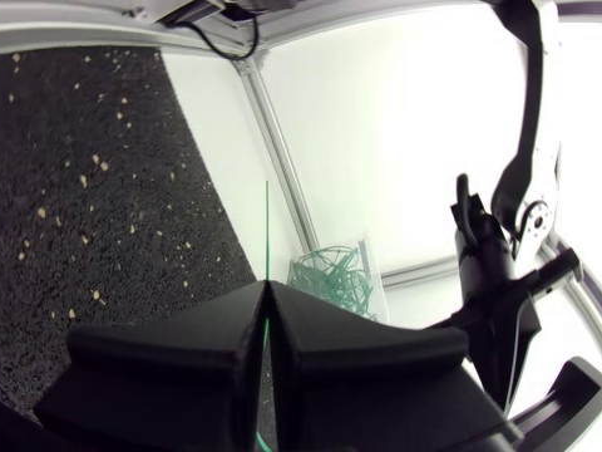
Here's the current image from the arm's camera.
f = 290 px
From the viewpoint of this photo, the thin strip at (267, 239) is 49.2 cm away.
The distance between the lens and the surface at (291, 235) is 68.2 cm.
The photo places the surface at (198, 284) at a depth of 24.3 cm.
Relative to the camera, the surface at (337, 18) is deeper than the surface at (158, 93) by 25.0 cm.
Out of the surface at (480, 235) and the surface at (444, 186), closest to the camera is the surface at (480, 235).
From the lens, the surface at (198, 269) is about 24.9 cm away.
